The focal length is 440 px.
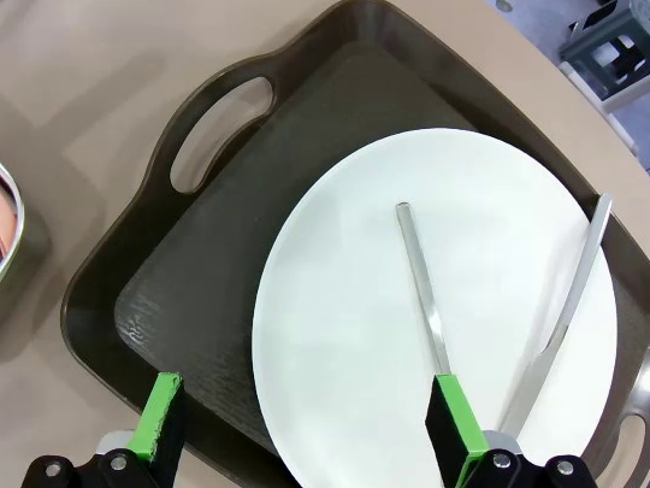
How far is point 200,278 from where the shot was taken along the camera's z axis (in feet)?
0.78

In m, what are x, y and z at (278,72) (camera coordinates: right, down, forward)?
(-0.029, -0.107, 0.257)

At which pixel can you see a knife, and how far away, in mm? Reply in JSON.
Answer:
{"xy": [423, 287], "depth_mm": 256}

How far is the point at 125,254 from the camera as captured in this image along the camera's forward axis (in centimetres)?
22.1

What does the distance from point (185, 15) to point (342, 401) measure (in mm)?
267

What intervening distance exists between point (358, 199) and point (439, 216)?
0.06 metres

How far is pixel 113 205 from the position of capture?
0.23 meters

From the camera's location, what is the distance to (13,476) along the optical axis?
0.19m

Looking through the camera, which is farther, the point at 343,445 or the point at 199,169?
the point at 199,169

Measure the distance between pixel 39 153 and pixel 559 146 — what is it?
1.223 ft

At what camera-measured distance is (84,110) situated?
23.6cm

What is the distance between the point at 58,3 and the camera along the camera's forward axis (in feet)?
0.79

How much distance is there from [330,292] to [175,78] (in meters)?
0.16

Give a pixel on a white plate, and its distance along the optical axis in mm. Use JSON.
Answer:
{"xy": [346, 328], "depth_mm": 238}

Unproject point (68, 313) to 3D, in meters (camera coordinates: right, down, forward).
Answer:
(-0.135, 0.035, 0.200)

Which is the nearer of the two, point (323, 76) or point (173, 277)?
point (173, 277)

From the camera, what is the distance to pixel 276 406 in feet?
0.70

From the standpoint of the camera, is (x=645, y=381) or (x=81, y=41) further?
(x=645, y=381)

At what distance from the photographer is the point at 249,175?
0.25 meters
